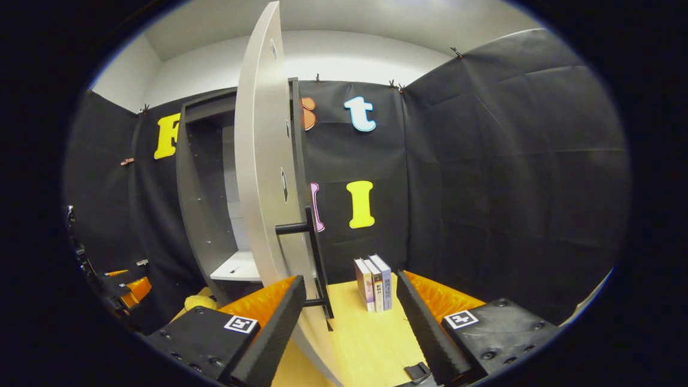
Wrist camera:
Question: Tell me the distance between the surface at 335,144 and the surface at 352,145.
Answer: That's roughly 96 millimeters.

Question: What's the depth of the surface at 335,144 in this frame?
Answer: The surface at 335,144 sits about 1052 millimeters away.

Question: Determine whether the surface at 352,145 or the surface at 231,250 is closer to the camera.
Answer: That's the surface at 231,250.

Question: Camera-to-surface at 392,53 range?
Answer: Its depth is about 1216 millimeters.

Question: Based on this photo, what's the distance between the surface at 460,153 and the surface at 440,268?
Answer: approx 718 millimeters

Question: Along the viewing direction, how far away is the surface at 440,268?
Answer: About 929 millimeters.

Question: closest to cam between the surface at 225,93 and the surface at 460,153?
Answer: It's the surface at 225,93.

